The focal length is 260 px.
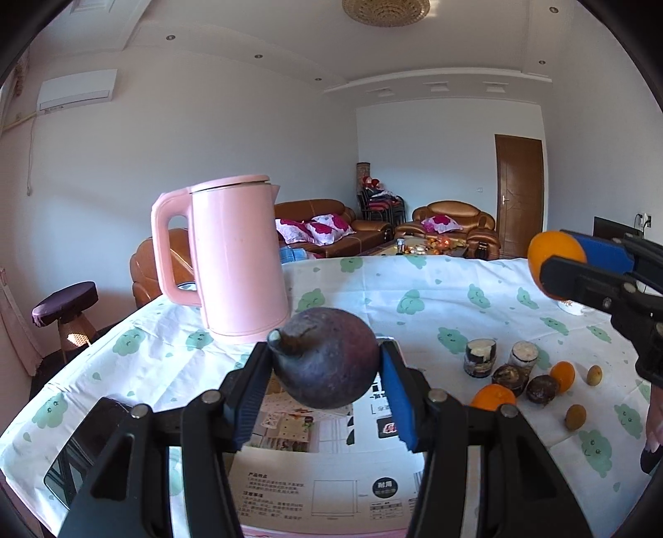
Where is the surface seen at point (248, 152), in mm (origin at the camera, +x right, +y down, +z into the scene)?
(-890, -1538, 2609)

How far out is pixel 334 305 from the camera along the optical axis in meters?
0.443

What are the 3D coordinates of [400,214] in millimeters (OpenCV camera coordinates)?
(1320, -1191, 4133)

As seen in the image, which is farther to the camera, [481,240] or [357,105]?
[357,105]

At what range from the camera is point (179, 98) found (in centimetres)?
173.0

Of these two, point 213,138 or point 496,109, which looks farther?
point 496,109

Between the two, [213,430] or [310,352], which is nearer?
[213,430]

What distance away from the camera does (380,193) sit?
4.032 m

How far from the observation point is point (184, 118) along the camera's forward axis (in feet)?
6.108

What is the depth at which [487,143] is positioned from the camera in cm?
307.9

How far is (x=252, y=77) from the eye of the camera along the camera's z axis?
2.313 meters

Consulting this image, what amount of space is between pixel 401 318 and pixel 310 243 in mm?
2202

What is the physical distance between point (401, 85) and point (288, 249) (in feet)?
11.610

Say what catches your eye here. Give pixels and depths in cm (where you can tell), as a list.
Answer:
- tabletop [435,290]: 44.2 cm
- printed box [315,472]: 15.7 cm
- orange [551,253]
- dark phone-like slab [83,447]
- pink kettle [236,261]: 32.1 cm
- dark purple fruit [325,358]: 9.8 cm

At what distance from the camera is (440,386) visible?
23.8 cm

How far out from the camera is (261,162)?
2780 millimetres

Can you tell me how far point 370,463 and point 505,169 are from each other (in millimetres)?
4609

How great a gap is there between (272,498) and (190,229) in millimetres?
320
